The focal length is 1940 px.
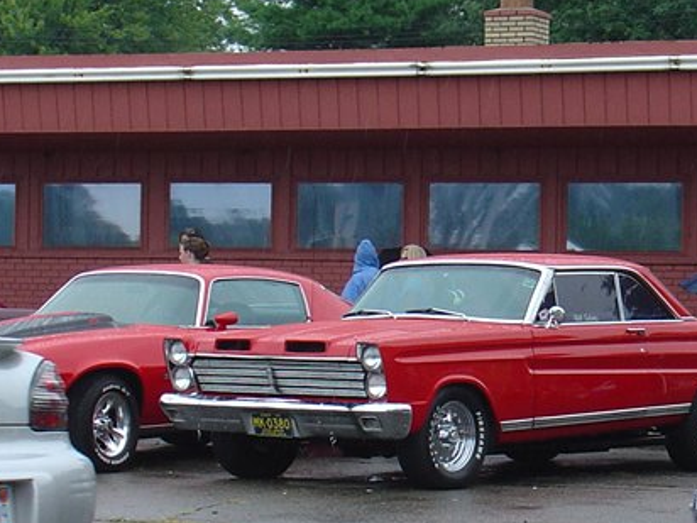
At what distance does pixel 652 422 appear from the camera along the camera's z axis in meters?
15.0

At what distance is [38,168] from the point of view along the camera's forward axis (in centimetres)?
2467

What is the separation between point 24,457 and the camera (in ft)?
22.6

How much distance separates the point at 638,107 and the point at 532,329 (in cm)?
687

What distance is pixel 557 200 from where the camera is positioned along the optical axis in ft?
73.1

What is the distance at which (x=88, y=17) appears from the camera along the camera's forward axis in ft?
226

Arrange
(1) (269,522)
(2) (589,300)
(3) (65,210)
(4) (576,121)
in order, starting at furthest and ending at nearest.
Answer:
(3) (65,210) → (4) (576,121) → (2) (589,300) → (1) (269,522)

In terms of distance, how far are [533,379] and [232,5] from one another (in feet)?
200

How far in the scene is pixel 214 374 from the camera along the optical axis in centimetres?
1385

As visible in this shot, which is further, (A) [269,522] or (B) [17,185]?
(B) [17,185]

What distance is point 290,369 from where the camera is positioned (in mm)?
13426

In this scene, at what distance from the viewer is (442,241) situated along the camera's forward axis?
22889 mm

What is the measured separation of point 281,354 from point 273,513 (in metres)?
1.25

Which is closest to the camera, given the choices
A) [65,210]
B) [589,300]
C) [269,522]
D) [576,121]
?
[269,522]

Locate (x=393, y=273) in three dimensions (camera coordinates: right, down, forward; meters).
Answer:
(0.35, 0.09, 14.99)

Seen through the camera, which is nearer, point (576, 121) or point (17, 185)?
point (576, 121)

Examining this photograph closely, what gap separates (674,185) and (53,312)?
8527 mm

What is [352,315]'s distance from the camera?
14669 mm

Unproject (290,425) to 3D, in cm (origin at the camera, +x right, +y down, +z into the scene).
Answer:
(-40, 114, 1342)

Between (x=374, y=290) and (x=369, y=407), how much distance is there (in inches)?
78.0

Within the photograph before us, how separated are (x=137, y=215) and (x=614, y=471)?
10149 mm

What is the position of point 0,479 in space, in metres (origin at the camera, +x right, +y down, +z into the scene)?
(-1.19, 0.75, 6.70)

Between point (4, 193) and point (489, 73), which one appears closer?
point (489, 73)
